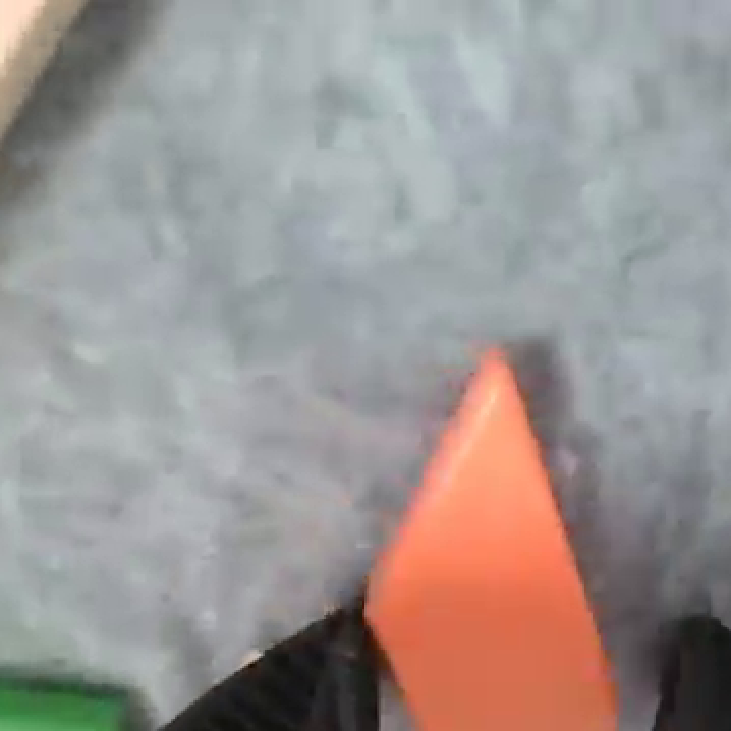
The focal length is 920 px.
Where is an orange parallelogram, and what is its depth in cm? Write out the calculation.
Pixel: (479, 609)
Opposite edges: (385, 652), (582, 589)
Span in the image = sqrt((582 - 385)**2 + (652 - 589)**2) = 207 px
Physical span ~ 2.4 cm
Depth = focal length * physical span / span in the image = 920 * 2.4 / 207 = 10.7 cm
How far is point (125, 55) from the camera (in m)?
0.091
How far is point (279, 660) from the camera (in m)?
0.108
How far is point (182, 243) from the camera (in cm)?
9.8
